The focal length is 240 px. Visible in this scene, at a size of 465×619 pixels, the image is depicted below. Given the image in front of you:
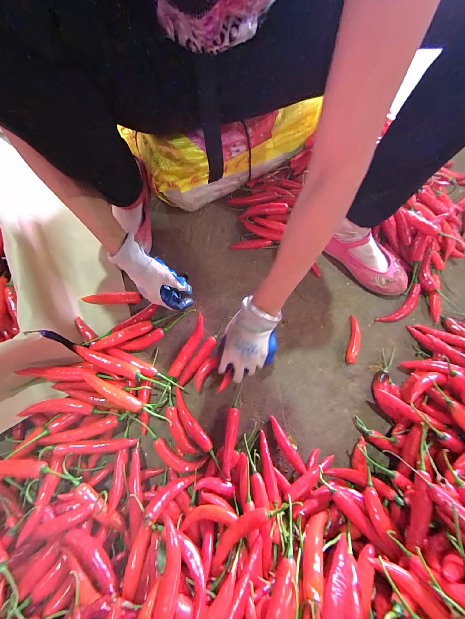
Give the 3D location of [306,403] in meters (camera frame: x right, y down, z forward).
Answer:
(0.143, 0.181, 0.455)

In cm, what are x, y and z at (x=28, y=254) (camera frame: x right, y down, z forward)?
(-34.5, -9.2, 39.8)

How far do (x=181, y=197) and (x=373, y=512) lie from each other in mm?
629

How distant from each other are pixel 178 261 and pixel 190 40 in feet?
1.094

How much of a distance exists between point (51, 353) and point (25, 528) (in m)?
0.249

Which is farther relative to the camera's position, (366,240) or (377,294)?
(377,294)

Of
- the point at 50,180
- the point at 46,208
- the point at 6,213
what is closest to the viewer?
the point at 50,180

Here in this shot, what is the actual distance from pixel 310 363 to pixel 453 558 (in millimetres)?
287

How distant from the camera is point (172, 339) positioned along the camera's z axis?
18.93 inches

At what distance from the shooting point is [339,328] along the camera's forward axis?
1.596ft

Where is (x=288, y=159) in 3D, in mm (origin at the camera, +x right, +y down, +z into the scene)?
(130, -344, 542)

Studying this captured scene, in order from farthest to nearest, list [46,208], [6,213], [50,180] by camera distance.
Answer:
[46,208] > [6,213] > [50,180]

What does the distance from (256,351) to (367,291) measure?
0.297 meters

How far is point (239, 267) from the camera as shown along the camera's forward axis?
0.524 metres

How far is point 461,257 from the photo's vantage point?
51.6cm

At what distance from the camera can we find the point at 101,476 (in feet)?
1.333

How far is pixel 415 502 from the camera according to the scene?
1.057 ft

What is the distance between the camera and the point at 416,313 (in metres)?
0.508

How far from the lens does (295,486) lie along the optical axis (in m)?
0.382

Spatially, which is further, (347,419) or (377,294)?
(377,294)

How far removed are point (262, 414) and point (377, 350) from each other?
0.265 metres

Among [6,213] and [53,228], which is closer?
[6,213]

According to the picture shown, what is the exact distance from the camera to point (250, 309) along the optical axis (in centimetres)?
37.4
